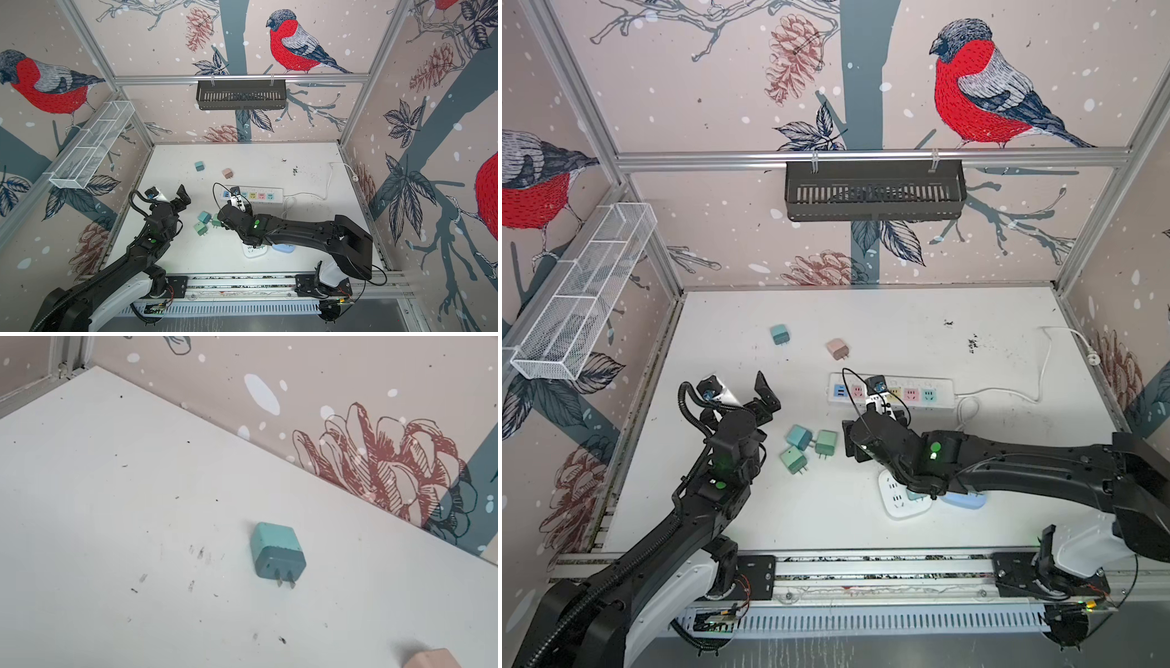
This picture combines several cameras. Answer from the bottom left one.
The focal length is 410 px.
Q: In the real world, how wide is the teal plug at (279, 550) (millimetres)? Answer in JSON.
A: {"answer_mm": 50}
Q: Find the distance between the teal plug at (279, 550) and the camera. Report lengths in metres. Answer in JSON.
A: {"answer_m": 0.369}
